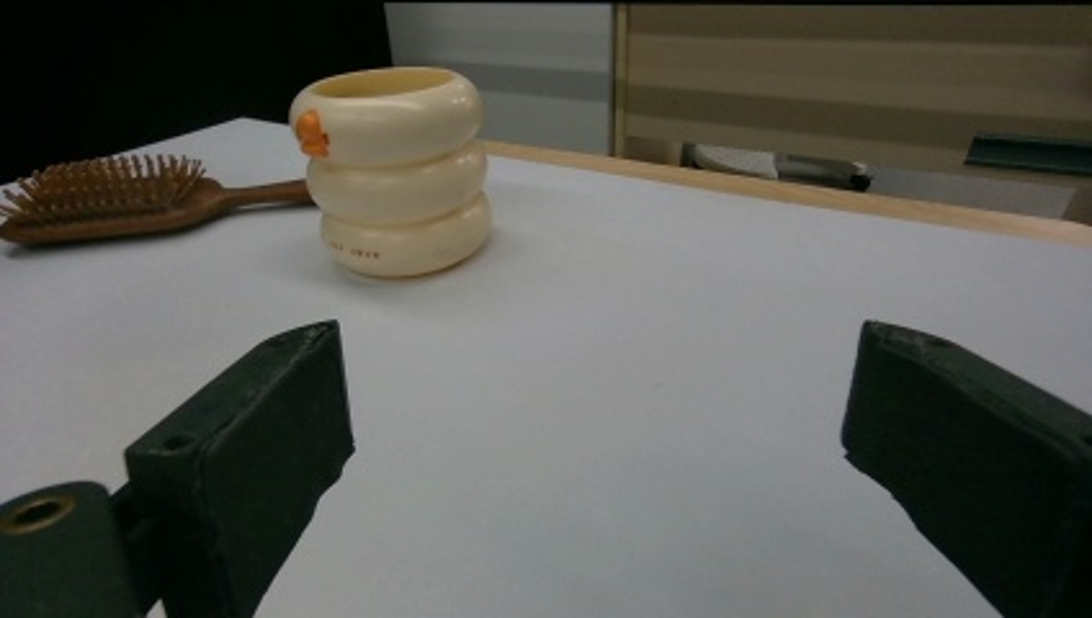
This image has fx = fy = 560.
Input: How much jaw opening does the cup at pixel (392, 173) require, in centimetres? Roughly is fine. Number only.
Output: 10
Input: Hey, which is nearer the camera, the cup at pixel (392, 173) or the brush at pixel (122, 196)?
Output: cup
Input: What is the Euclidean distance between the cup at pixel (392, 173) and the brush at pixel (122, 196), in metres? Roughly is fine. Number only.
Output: 0.23
